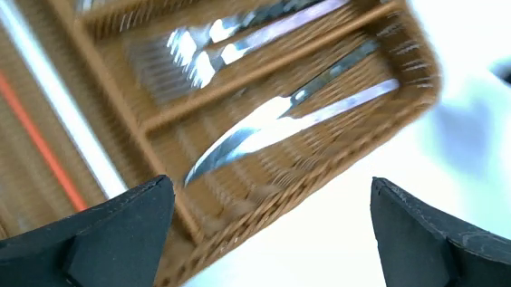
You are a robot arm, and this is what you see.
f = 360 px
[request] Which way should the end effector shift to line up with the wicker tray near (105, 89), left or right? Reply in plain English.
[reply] Compared with the jaws, the wicker tray near (105, 89) is off to the left.
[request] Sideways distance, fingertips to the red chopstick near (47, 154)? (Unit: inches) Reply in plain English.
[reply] For the fingers to line up with the red chopstick near (47, 154), the hand should shift 6.7 in to the left.
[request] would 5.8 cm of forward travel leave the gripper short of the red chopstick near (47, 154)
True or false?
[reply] True.
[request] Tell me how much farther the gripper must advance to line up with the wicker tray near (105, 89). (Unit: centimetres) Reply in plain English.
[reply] The approach-axis offset between the TCP and the wicker tray near (105, 89) is 9.5 cm.
